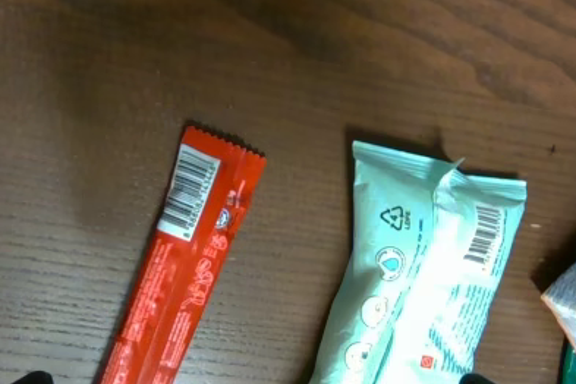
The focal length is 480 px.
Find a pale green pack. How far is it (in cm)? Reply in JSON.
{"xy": [437, 216], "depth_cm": 18.2}
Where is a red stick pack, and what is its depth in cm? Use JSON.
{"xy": [219, 167], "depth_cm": 17.9}
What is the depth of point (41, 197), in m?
0.174
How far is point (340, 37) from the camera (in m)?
0.187
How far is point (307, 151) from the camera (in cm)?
19.2
